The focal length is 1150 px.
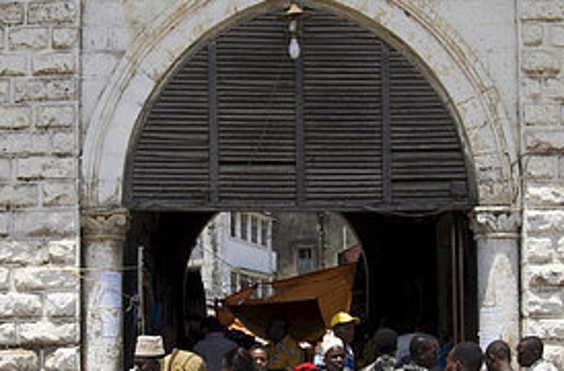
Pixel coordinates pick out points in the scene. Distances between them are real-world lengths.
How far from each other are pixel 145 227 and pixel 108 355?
4.80 m

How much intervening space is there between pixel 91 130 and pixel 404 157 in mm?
3017

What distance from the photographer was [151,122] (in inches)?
438

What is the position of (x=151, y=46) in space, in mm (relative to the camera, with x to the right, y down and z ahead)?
(-1244, -1316, 11040)

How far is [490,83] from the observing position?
11.2m

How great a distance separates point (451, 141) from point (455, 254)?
2079 mm

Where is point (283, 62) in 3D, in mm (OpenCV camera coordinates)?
(7, -1185, 11326)

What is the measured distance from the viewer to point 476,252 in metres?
11.7

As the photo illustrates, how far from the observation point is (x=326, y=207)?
11122mm

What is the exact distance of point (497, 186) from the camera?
11053 millimetres

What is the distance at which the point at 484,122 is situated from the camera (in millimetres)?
11132

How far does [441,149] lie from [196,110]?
7.88 feet

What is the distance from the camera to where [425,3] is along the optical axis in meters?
11.2

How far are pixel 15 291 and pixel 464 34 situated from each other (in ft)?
16.1

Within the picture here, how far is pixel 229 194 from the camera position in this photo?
437 inches

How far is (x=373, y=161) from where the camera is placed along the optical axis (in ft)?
37.0

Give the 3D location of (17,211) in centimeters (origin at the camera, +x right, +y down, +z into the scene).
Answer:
(-248, 24, 1072)

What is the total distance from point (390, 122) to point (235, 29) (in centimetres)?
174
